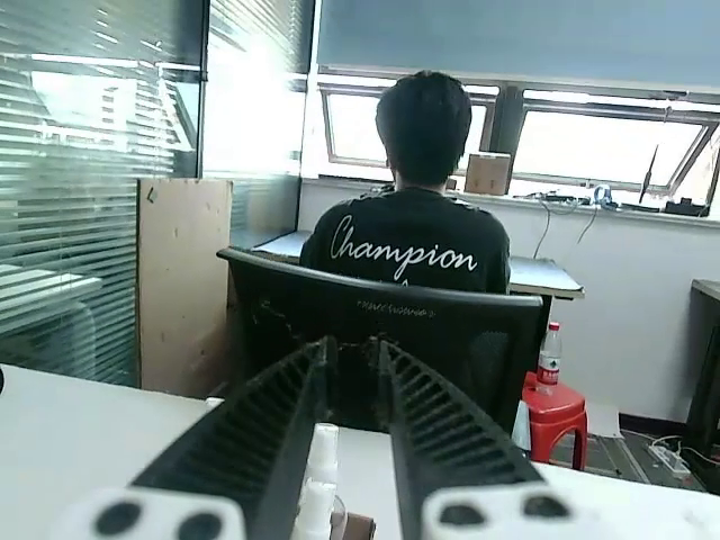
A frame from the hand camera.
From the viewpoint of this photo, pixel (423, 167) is 41 inches away.
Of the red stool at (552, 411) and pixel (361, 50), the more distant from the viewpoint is pixel (361, 50).
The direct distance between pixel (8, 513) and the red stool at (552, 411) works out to 54 inches.
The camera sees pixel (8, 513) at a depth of 17 inches.
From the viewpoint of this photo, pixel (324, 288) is 28 inches away.
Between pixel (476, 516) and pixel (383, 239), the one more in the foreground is pixel (476, 516).
